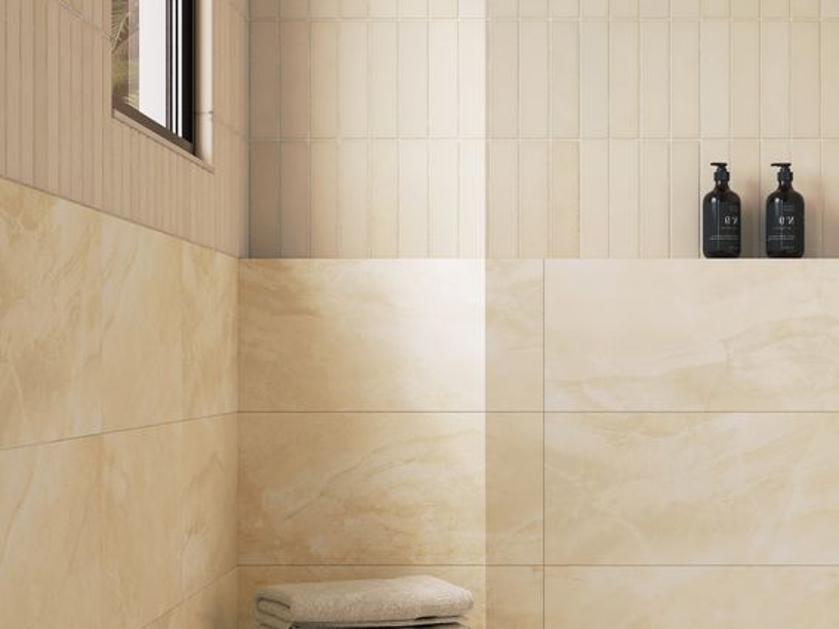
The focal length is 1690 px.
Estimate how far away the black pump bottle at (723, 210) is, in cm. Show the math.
Opposite edges: (721, 162), (721, 259)
True size ≈ 12.9 cm
Apparent size = 259 − 162 = 97 px
Depth = focal length × true size ÷ apparent size = 1690 × 12.9 ÷ 97 = 224.8 cm
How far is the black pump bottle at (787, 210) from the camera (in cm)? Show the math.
Opposite edges: (784, 162), (784, 258)
True size ≈ 13.0 cm
Apparent size = 258 − 162 = 96 px
Depth = focal length × true size ÷ apparent size = 1690 × 13.0 ÷ 96 = 228.9 cm
